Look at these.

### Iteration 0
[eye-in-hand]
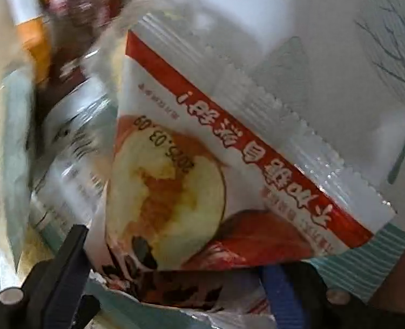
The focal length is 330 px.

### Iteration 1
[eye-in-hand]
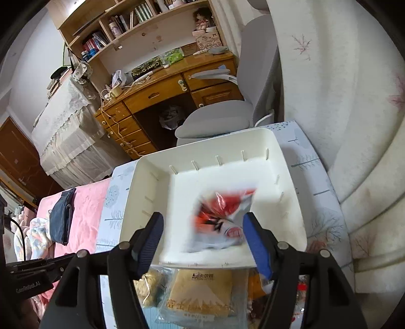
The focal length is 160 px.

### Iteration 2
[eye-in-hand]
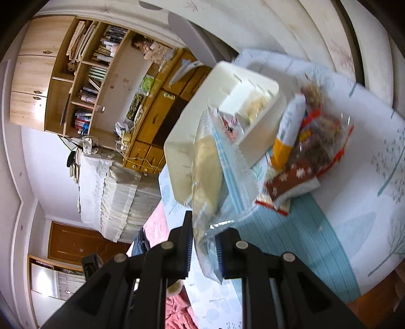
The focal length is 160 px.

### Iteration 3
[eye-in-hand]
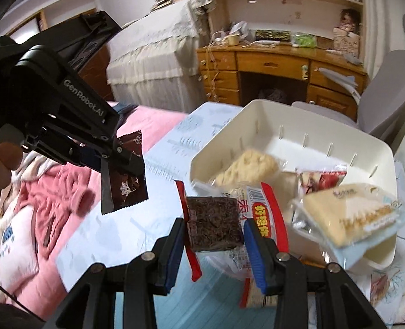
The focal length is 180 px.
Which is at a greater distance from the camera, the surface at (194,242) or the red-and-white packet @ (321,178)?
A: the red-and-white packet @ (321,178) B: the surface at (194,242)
A
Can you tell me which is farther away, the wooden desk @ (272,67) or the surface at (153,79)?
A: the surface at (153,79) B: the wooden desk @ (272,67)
A
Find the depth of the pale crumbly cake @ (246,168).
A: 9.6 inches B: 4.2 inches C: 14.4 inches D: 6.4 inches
A
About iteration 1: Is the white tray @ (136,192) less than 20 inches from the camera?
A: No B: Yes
B
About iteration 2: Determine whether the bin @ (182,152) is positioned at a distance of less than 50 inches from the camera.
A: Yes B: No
A
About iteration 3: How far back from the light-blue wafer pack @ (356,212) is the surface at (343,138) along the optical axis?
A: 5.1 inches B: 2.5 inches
A
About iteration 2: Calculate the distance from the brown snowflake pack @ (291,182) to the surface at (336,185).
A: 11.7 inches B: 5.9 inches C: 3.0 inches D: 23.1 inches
C
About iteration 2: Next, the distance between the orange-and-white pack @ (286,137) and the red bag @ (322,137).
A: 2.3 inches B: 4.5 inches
A
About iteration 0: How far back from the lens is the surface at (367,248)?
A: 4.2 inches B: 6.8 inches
B
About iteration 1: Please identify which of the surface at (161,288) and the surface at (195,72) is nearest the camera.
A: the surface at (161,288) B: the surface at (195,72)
A
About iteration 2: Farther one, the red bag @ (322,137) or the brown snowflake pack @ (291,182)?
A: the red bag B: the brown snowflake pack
B
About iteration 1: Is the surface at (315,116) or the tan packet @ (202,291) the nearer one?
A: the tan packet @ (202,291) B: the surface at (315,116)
A
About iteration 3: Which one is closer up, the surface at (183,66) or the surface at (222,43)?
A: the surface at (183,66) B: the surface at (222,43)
B
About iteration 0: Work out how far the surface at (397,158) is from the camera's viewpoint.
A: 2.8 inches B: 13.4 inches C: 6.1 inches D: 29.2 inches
C
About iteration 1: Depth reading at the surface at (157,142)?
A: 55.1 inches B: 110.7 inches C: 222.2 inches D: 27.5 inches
A
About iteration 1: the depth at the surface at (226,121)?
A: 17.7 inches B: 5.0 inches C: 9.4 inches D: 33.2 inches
A
